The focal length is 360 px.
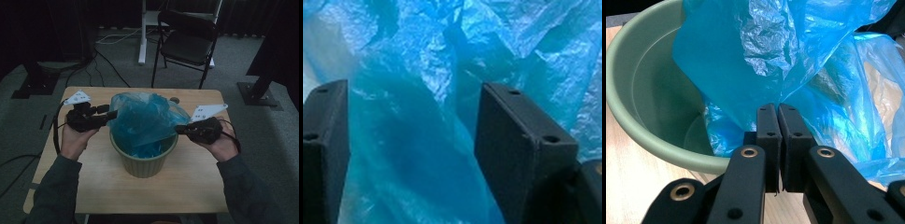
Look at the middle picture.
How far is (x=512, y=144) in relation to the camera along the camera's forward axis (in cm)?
9.0

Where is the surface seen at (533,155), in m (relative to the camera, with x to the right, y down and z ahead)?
(0.016, 0.009, 0.080)

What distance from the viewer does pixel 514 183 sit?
0.291 ft

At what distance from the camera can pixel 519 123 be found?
3.47 inches

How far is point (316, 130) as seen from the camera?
0.251ft

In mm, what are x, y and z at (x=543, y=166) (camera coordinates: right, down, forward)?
(18, 11, 81)

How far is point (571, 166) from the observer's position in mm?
82

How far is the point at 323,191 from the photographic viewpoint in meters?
0.074

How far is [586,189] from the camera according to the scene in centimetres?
7.4

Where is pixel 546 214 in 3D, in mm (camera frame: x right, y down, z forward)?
(20, 22, 85)

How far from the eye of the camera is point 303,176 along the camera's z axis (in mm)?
72

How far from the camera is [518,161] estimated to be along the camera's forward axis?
0.087 m
